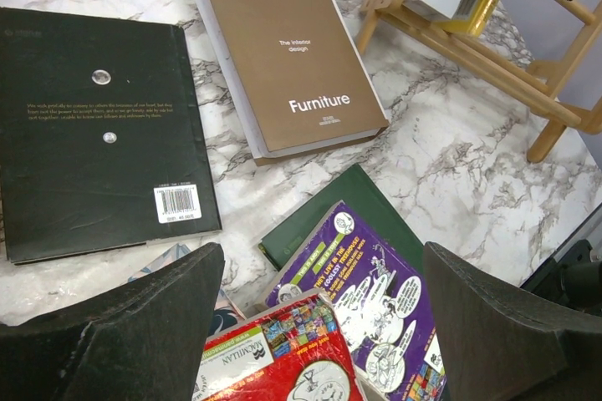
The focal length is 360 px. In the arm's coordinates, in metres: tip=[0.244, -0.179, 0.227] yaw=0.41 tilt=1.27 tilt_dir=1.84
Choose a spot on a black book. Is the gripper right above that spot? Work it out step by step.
Black book: at (105, 181)
Spot straight below the gripper: (230, 301)
Error right in the picture ≈ -0.114 m
Error up in the picture ≈ 0.088 m
Picture right, in the arm's axes = (cos(yaw), sin(yaw)) = (cos(0.41), sin(0.41)) = (0.917, 0.399)
Picture up, in the arm's axes = (-sin(yaw), cos(yaw)) = (-0.399, 0.917)
Move = error right × picture right + error up × picture up = -0.114 × (0.917, 0.399) + 0.088 × (-0.399, 0.917) = (-0.140, 0.035) m
New position = tip + move = (0.244, -0.179) + (-0.140, 0.035) = (0.104, -0.144) m
Distance to move = √((-0.140)² + 0.035²) = 0.144 m
Lined up (within 0.02 m)? 0.144 ≥ 0.02, so no
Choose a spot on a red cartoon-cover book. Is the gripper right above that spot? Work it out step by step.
Red cartoon-cover book: at (275, 359)
Spot straight below the gripper: (230, 301)
Error right in the picture ≈ 0.023 m
Error up in the picture ≈ -0.047 m
Picture right, in the arm's axes = (cos(yaw), sin(yaw)) = (cos(0.41), sin(0.41)) = (0.917, 0.399)
Picture up, in the arm's axes = (-sin(yaw), cos(yaw)) = (-0.399, 0.917)
Move = error right × picture right + error up × picture up = 0.023 × (0.917, 0.399) + (-0.047) × (-0.399, 0.917) = (0.040, -0.034) m
New position = tip + move = (0.244, -0.179) + (0.040, -0.034) = (0.284, -0.213) m
Distance to move = √(0.040² + (-0.034)²) = 0.052 m
Lined up (within 0.02 m)? 0.052 ≥ 0.02, so no
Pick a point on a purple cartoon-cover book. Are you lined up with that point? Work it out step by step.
Purple cartoon-cover book: at (347, 263)
Spot straight below the gripper: (230, 301)
Error right in the picture ≈ 0.100 m
Error up in the picture ≈ 0.036 m
Picture right, in the arm's axes = (cos(yaw), sin(yaw)) = (cos(0.41), sin(0.41)) = (0.917, 0.399)
Picture up, in the arm's axes = (-sin(yaw), cos(yaw)) = (-0.399, 0.917)
Move = error right × picture right + error up × picture up = 0.100 × (0.917, 0.399) + 0.036 × (-0.399, 0.917) = (0.077, 0.073) m
New position = tip + move = (0.244, -0.179) + (0.077, 0.073) = (0.321, -0.106) m
Distance to move = √(0.077² + 0.073²) = 0.106 m
Lined up (within 0.02 m)? 0.106 ≥ 0.02, so no
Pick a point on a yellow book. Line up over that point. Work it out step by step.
Yellow book: at (472, 22)
Spot straight below the gripper: (230, 301)
Error right in the picture ≈ 0.210 m
Error up in the picture ≈ 0.300 m
Picture right, in the arm's axes = (cos(yaw), sin(yaw)) = (cos(0.41), sin(0.41)) = (0.917, 0.399)
Picture up, in the arm's axes = (-sin(yaw), cos(yaw)) = (-0.399, 0.917)
Move = error right × picture right + error up × picture up = 0.210 × (0.917, 0.399) + 0.300 × (-0.399, 0.917) = (0.073, 0.359) m
New position = tip + move = (0.244, -0.179) + (0.073, 0.359) = (0.317, 0.180) m
Distance to move = √(0.073² + 0.359²) = 0.366 m
Lined up before moving (within 0.02 m)? 0.366 ≥ 0.02, so no
